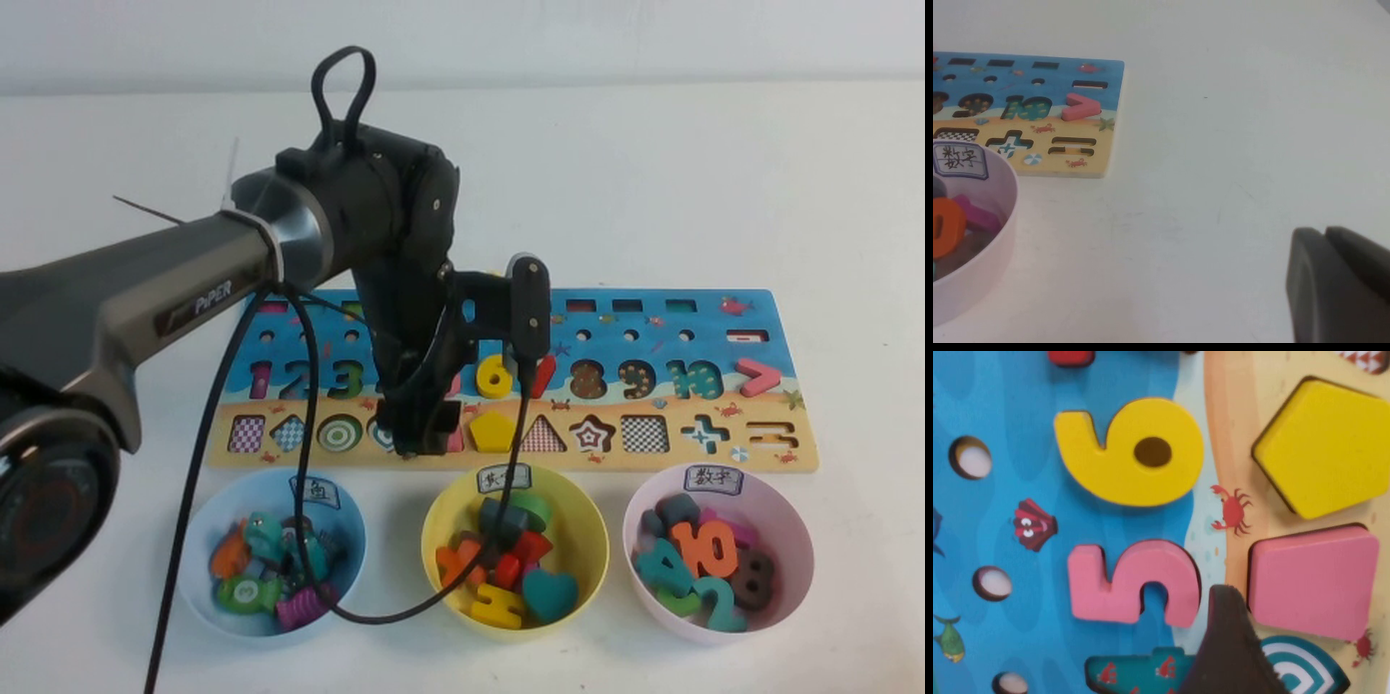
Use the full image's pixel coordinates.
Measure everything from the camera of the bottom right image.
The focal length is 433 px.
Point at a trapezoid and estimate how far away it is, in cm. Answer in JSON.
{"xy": [1310, 581], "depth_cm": 12.4}
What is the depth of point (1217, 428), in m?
0.118
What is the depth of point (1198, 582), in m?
0.132
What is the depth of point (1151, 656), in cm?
14.6
